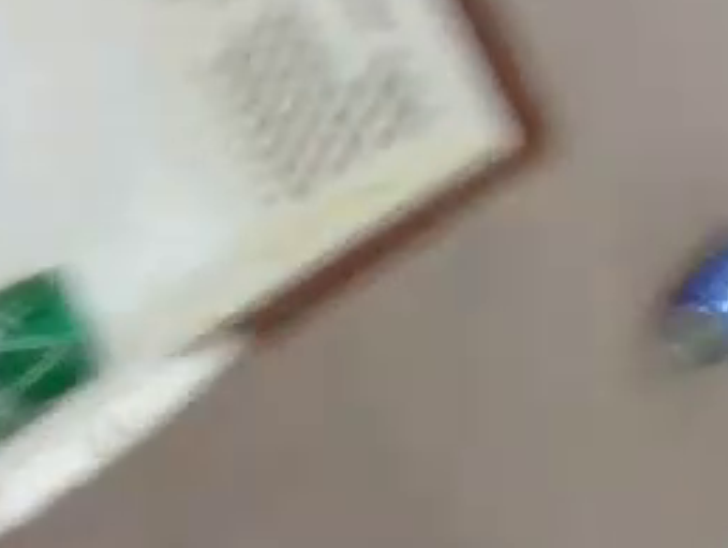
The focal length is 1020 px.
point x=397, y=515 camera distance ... 0.529 meters
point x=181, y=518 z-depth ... 0.467 meters
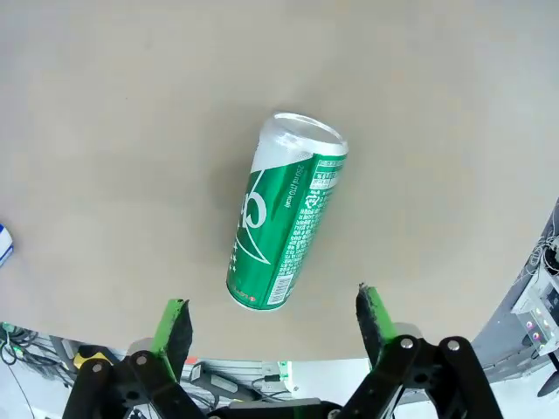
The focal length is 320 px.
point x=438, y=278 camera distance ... 0.293 meters
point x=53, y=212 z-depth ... 0.234 meters
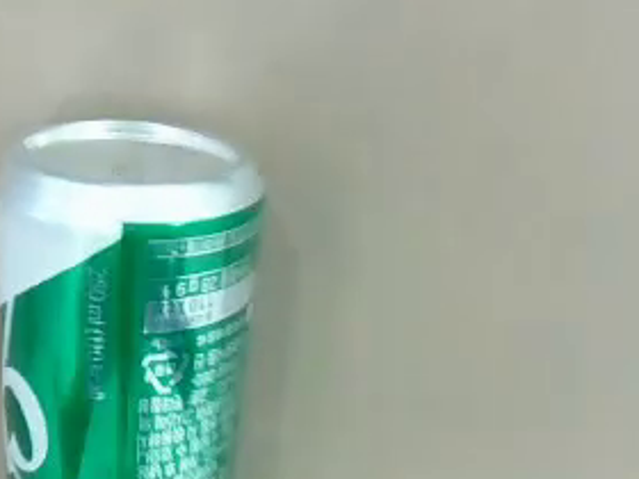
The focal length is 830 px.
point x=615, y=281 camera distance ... 0.216 meters
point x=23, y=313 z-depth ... 0.146 meters
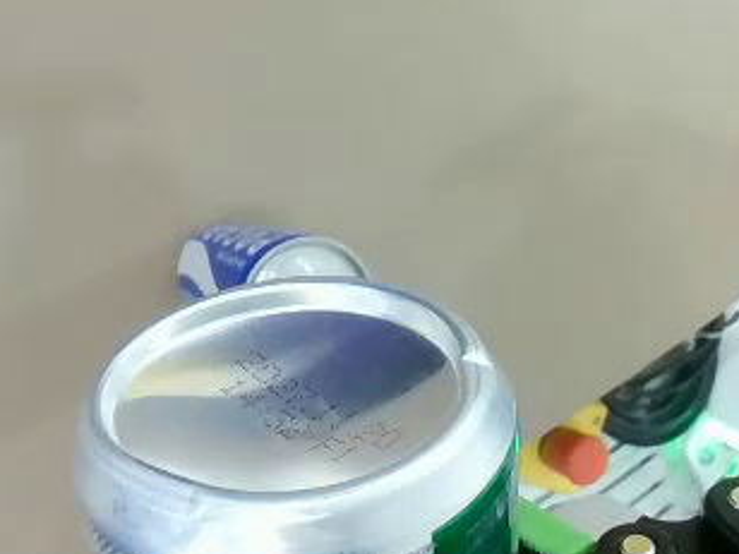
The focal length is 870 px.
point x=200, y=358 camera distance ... 0.110 meters
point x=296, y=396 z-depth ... 0.104 meters
